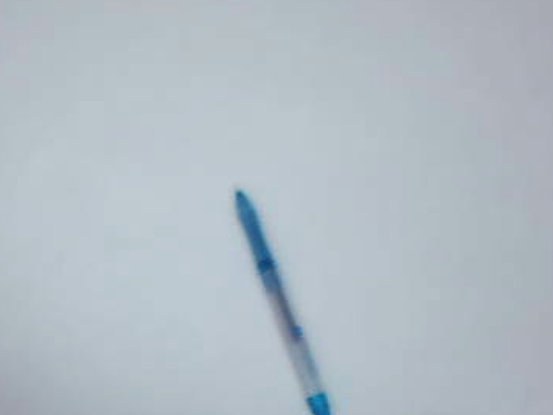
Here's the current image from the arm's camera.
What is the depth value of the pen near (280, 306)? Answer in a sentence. Looking through the camera, the pen near (280, 306) is about 37.4 cm away.
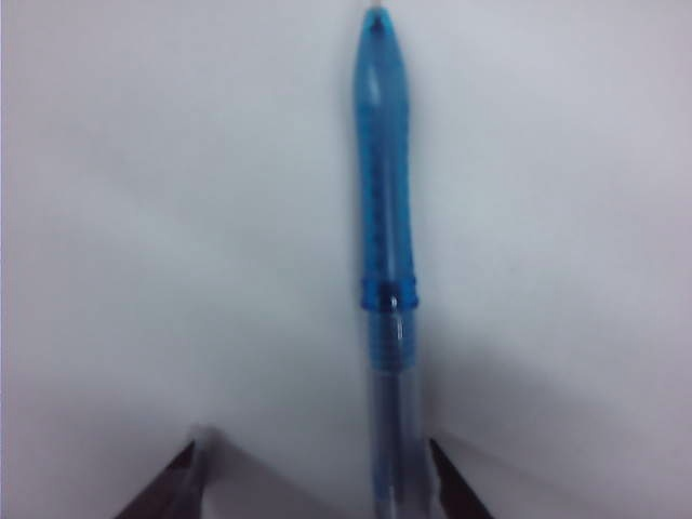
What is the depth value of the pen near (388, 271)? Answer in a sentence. Looking through the camera, the pen near (388, 271) is about 9.4 cm away.
